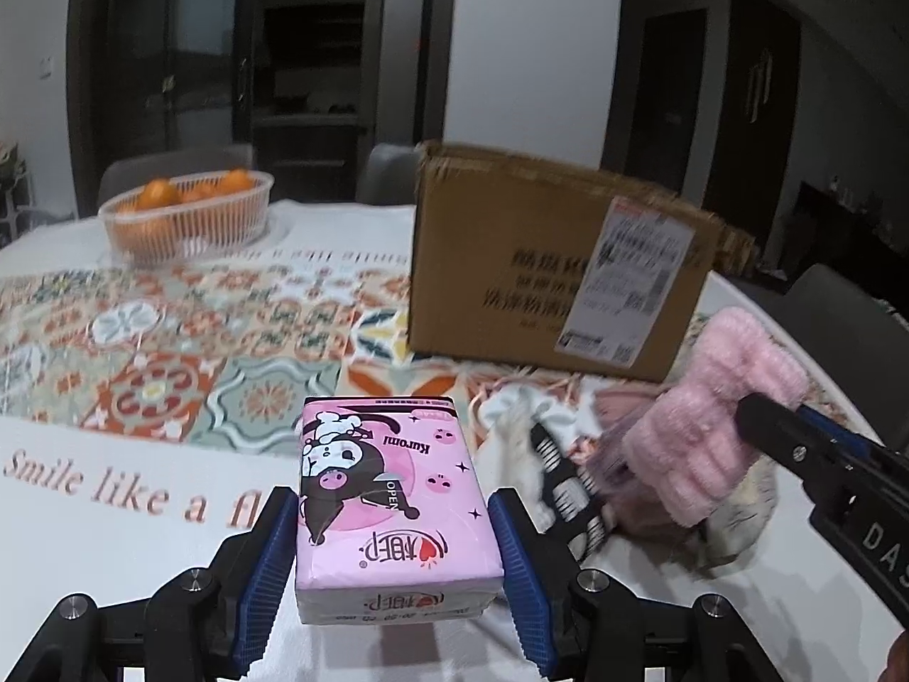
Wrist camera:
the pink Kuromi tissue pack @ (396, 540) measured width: 4.7 centimetres
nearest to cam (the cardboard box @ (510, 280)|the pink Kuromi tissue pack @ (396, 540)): the pink Kuromi tissue pack
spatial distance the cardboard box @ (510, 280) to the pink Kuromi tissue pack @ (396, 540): 23.9 centimetres
